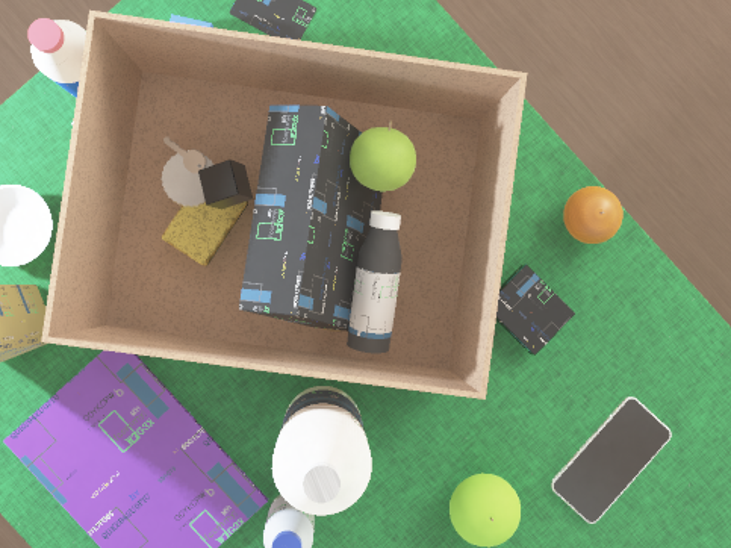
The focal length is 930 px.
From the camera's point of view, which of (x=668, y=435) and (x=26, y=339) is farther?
(x=668, y=435)

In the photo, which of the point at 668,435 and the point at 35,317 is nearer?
the point at 35,317

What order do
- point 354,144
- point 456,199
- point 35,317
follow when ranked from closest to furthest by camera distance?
point 354,144, point 35,317, point 456,199

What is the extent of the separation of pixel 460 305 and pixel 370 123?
23.1 cm

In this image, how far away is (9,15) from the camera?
1.890 meters

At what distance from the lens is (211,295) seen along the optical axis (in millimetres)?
1048

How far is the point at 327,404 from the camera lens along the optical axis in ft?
2.928

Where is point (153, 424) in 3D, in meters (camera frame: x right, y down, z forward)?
(-0.236, 0.167, 1.037)

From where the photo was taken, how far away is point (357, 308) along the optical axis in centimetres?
92.4

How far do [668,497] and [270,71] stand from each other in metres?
0.655

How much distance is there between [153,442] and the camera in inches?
40.81

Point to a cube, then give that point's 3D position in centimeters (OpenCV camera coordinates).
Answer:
[224, 183], at (-14.6, -9.3, 96.2)

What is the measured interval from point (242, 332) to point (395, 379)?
0.823 ft

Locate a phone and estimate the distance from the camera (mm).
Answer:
(610, 459), 1061 mm

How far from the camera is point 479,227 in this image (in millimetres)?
975

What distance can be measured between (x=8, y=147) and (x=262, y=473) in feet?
1.525

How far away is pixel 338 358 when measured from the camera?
102.2 cm

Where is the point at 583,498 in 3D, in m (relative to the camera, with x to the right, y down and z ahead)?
(0.247, 0.255, 1.059)

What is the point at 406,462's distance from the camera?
105.9 centimetres

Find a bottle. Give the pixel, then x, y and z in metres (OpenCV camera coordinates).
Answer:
(321,453), at (-0.036, 0.149, 0.776)
